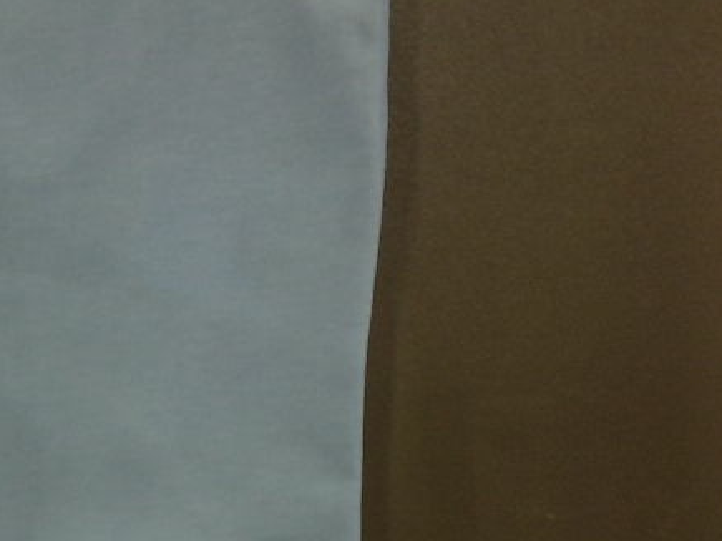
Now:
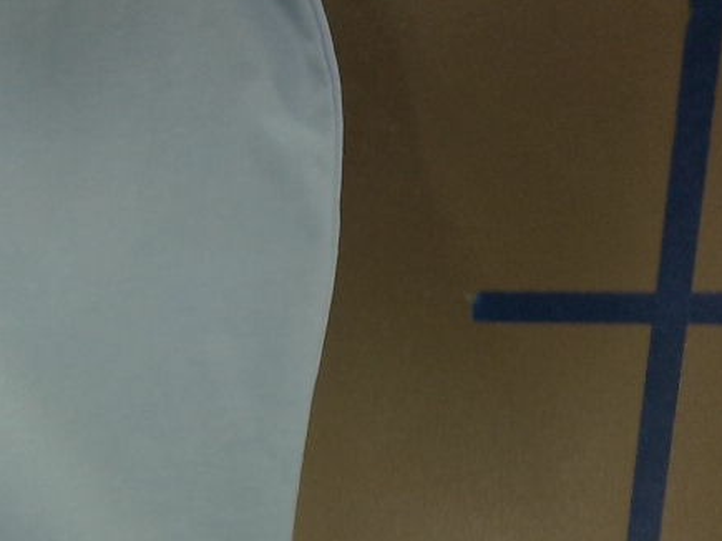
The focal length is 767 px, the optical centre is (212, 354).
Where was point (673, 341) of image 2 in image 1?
out of view
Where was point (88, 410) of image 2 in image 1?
out of view
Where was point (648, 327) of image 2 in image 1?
out of view
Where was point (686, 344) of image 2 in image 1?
out of view
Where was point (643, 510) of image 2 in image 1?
out of view
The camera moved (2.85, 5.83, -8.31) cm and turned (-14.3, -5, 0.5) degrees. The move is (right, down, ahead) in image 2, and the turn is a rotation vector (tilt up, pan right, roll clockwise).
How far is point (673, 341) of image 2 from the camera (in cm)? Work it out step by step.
In image 1: out of view, so can't triangulate
Depth by eye: about 23.6 cm
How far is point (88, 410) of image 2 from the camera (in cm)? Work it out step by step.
In image 1: out of view, so can't triangulate
Depth by eye: about 25.3 cm
